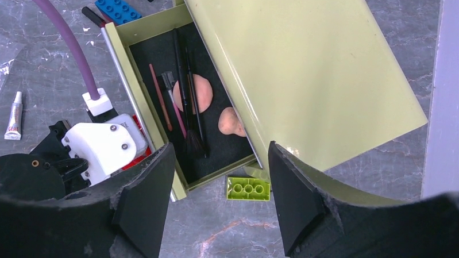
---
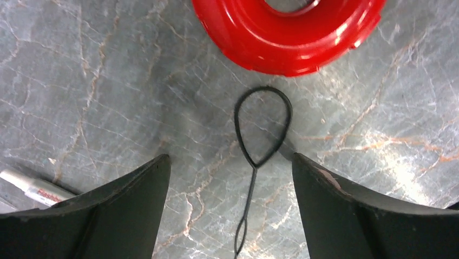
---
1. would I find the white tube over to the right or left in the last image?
left
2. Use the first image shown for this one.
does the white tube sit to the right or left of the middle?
left
